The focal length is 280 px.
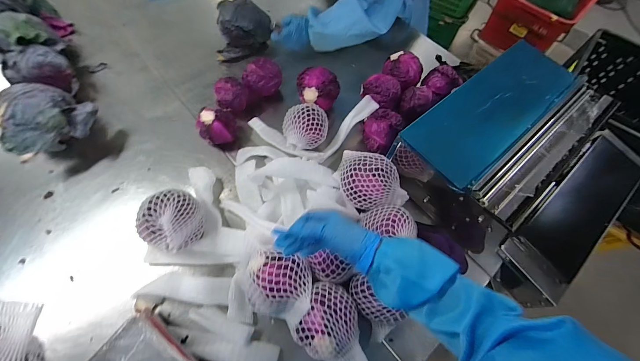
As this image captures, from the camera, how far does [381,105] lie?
77.1cm

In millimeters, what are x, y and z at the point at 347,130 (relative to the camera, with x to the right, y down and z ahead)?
(74, -133, 749)

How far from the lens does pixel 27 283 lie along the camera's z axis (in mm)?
567

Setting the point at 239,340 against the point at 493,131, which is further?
the point at 493,131

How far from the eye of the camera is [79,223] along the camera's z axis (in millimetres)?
628

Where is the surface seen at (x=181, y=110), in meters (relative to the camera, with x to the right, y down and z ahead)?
(-0.387, -0.195, 0.795)

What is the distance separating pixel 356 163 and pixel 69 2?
120.7 centimetres

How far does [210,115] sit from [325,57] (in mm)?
463

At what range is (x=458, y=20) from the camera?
2083 millimetres

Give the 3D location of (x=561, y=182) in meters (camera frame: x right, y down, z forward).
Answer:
(0.555, 0.005, 0.653)

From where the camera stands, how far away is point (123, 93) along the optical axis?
815 mm

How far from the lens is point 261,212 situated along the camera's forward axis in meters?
0.640

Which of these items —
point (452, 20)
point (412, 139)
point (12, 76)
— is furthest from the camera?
point (452, 20)

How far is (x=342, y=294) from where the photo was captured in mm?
514

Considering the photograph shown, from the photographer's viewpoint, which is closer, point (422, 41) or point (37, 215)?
point (37, 215)

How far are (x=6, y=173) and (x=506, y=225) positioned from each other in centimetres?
110.6

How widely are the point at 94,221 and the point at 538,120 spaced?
1.007m

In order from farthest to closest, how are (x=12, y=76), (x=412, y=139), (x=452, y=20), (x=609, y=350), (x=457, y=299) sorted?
(x=452, y=20) > (x=12, y=76) > (x=412, y=139) > (x=457, y=299) > (x=609, y=350)

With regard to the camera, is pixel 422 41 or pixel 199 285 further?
pixel 422 41

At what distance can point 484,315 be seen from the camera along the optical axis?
33.8 cm

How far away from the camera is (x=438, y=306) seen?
14.02 inches

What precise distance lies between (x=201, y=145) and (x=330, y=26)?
1.677ft

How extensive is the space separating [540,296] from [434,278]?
0.397 meters
